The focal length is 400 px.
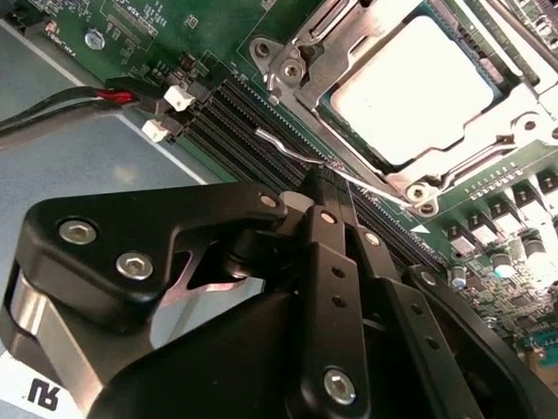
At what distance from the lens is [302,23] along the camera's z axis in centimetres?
13.7

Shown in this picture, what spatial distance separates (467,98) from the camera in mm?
130

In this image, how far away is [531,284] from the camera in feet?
0.603

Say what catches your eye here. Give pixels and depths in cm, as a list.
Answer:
- thin silver locking lever (280, 146): 16.7 cm
- green circuit board (202, 16): 14.5 cm

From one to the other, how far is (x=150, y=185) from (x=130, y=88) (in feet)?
0.134

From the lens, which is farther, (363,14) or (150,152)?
(150,152)

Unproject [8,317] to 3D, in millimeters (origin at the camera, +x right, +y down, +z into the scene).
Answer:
(-54, 22, 81)

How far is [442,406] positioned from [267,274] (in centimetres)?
5.8

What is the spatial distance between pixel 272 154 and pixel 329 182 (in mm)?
34

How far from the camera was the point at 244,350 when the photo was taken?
0.232ft

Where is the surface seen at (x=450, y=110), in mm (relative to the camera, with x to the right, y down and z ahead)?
(58, -34, 135)

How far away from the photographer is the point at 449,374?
2.97 inches

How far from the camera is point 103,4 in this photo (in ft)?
0.498

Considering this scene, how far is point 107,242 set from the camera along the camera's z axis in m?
0.077

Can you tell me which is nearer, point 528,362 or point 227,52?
point 227,52

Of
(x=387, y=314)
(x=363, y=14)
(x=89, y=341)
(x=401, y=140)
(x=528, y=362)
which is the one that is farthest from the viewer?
(x=528, y=362)

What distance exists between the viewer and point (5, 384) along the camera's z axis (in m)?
0.106

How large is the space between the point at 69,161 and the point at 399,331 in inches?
5.17
